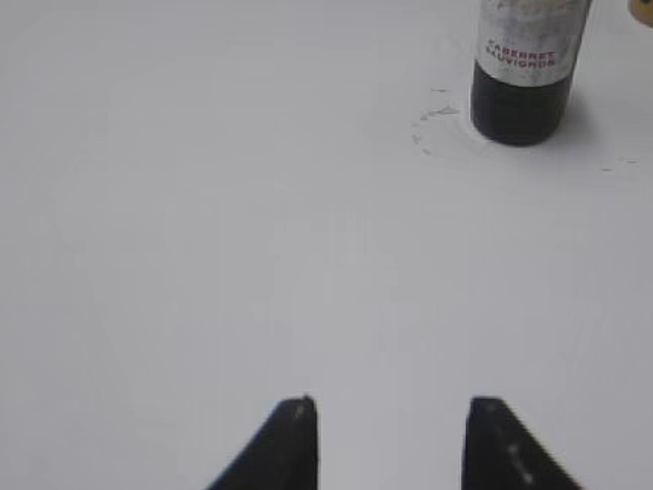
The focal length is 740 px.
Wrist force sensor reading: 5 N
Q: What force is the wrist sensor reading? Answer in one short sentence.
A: The wrist force sensor reads 5 N.
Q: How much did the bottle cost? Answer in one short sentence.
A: I can't tell the bottle's price from this photo.
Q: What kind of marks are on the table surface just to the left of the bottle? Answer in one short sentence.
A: There are small, dark, broken marks forming a rough curve.
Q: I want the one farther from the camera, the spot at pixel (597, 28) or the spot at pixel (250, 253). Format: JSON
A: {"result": "spot at pixel (597, 28)"}
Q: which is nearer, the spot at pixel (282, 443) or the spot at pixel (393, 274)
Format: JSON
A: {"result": "spot at pixel (282, 443)"}
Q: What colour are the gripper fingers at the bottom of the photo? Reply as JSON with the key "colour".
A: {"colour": "black"}
